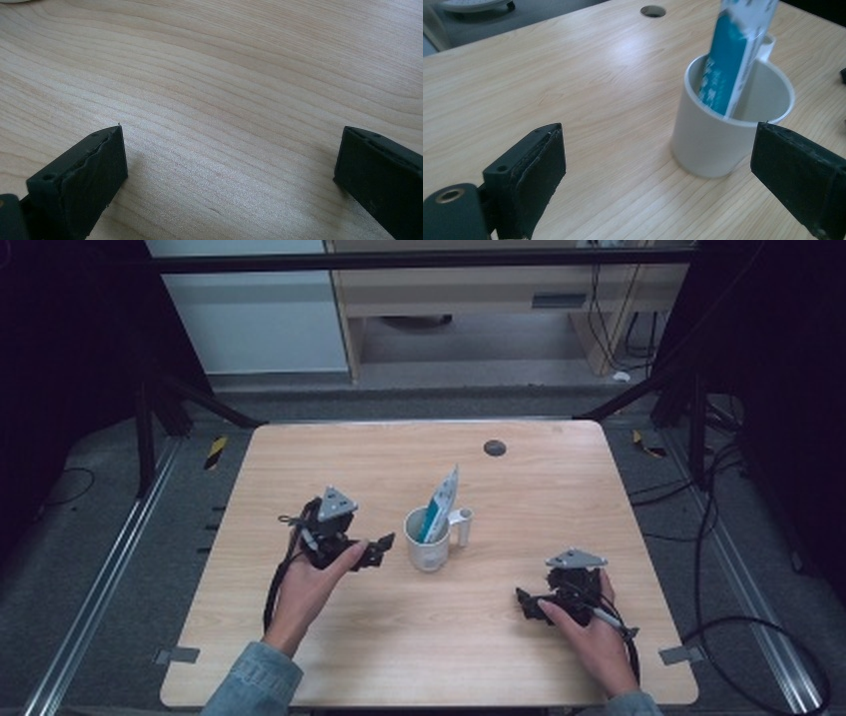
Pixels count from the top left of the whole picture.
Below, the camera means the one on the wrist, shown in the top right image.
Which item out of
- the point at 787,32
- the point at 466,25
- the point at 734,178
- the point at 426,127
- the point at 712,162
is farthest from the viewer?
the point at 466,25

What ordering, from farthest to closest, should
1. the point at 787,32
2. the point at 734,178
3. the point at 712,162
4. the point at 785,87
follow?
the point at 787,32 → the point at 734,178 → the point at 712,162 → the point at 785,87

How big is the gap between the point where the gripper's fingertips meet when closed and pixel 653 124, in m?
0.141

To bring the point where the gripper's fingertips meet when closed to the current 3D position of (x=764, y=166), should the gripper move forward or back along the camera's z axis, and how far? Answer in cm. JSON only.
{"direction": "back", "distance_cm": 2.7}

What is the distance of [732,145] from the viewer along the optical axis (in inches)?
6.14

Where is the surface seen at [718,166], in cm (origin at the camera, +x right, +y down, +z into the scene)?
(7.4, 4.1, 19.0)

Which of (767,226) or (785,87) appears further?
(767,226)

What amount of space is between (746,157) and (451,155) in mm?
310

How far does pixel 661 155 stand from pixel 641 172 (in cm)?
2.9

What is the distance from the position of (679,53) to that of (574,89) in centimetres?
17.0

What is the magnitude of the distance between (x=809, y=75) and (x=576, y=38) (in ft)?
1.170

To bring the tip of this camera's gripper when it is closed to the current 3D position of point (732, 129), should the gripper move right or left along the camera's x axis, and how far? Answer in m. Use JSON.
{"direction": "right", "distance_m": 0.053}

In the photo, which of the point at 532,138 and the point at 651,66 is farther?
the point at 651,66

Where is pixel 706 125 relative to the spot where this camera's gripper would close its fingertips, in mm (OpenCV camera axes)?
(41, -4, 39)

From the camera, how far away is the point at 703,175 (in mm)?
211

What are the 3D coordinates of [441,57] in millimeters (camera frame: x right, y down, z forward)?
(-289, -93, 321)

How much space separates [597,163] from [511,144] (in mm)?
97

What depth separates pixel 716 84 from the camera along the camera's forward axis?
16.6 cm

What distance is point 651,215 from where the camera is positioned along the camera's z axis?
19.3cm

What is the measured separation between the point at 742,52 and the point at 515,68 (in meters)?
0.294

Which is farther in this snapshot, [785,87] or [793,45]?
[793,45]

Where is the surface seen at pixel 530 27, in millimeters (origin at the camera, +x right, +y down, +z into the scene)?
(-179, -160, 373)

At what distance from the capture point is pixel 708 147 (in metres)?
0.171

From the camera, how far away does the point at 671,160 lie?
0.226m

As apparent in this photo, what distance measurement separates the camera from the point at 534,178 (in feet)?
0.226

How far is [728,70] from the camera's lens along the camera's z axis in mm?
158

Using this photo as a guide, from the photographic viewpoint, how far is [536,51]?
0.332 meters
